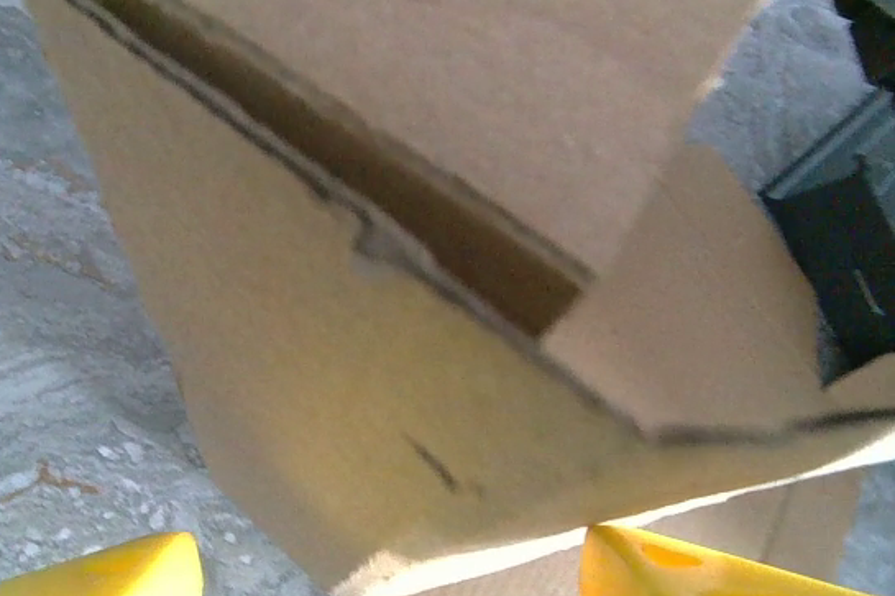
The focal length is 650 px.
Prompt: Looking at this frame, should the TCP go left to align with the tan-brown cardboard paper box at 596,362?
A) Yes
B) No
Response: B) No

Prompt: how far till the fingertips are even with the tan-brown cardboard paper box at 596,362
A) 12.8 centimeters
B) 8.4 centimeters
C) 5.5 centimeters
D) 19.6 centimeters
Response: A) 12.8 centimeters

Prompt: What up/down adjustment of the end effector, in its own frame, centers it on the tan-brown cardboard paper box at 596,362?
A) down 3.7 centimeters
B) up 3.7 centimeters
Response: A) down 3.7 centimeters

